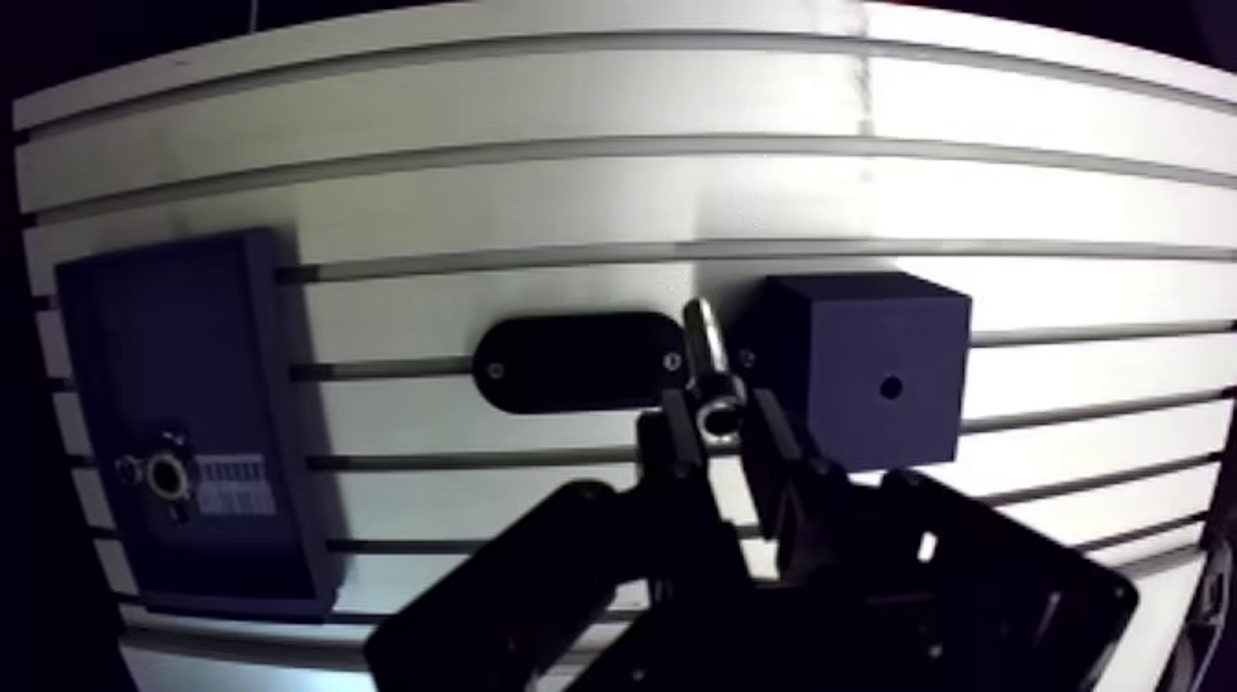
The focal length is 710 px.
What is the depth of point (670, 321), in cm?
33.1
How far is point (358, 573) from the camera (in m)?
0.367
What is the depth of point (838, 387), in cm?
27.0
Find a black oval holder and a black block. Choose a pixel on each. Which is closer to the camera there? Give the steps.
Black oval holder: pixel (560, 363), depth ~ 32.4 cm
Black block: pixel (847, 339), depth ~ 26.6 cm
Compare the depths: 26.6 < 32.4
Closer: black block
